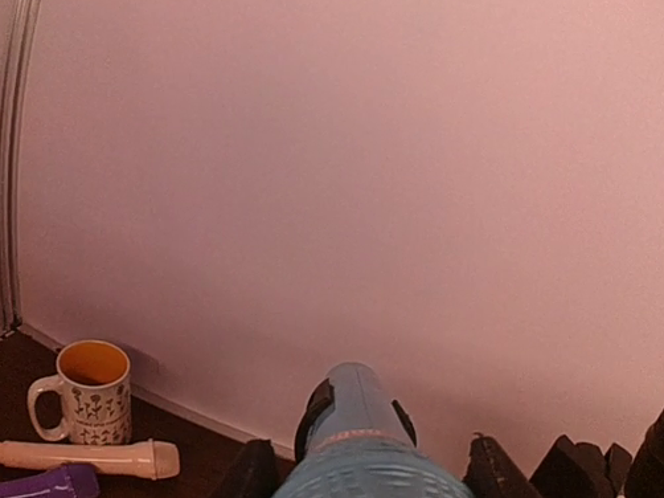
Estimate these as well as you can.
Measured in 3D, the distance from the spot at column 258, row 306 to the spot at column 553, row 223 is 349 mm.
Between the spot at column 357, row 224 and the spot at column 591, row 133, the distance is 268 mm.
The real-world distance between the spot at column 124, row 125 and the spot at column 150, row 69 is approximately 77 mm.
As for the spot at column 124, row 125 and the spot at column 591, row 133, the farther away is the spot at column 124, row 125.
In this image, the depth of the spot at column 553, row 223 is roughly 432 mm.
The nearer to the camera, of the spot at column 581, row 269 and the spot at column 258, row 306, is the spot at column 581, row 269.
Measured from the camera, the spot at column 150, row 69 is 479 mm away.
